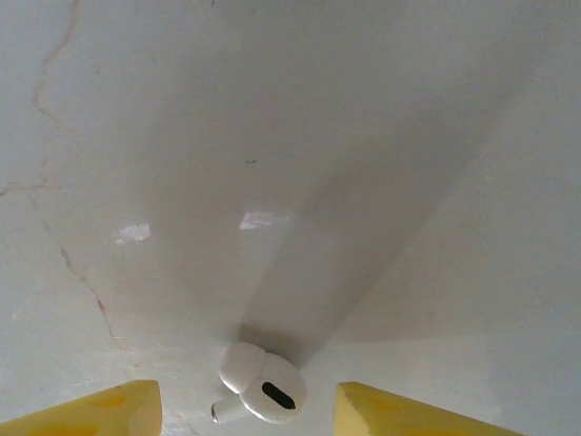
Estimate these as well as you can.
The remaining forward travel before the fingers are even with the white earbud @ (260,388) is 0.007 metres.
Relative to the jaws, the side-to-side position of the white earbud @ (260,388) is 0.003 metres right.
